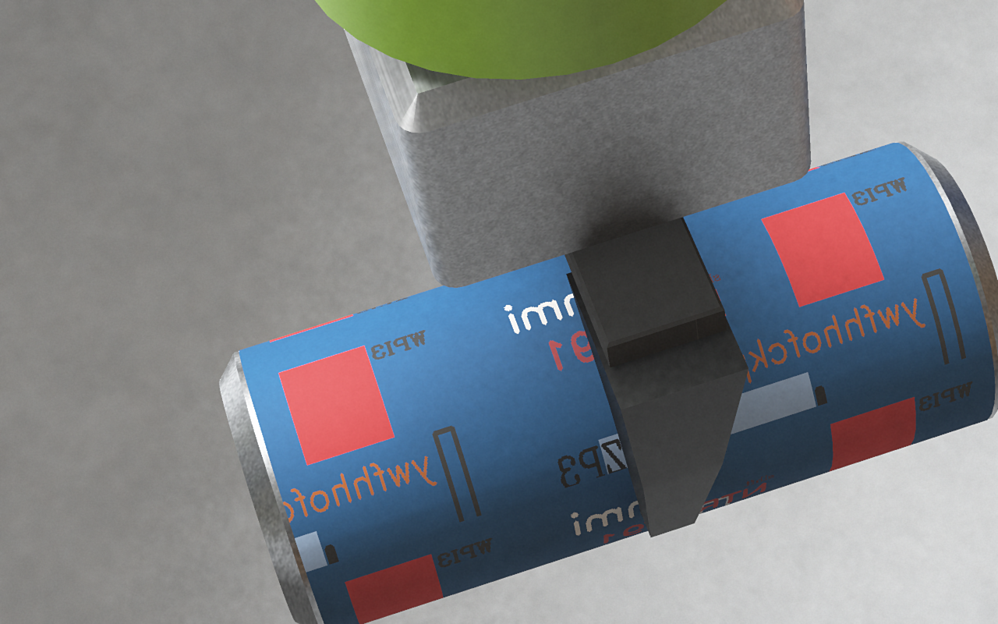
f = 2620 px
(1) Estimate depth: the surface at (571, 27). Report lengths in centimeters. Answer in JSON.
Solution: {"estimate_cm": 34.1}
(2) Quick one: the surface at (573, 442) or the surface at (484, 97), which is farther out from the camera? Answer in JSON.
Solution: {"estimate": "surface at (573, 442)"}
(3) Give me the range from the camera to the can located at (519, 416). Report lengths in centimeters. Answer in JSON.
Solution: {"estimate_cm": 44.4}
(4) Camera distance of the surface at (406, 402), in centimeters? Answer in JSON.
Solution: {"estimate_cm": 44.4}
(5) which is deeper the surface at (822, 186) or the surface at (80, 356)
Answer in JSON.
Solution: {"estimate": "surface at (80, 356)"}
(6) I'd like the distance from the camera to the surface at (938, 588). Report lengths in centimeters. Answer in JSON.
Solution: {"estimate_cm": 164.4}
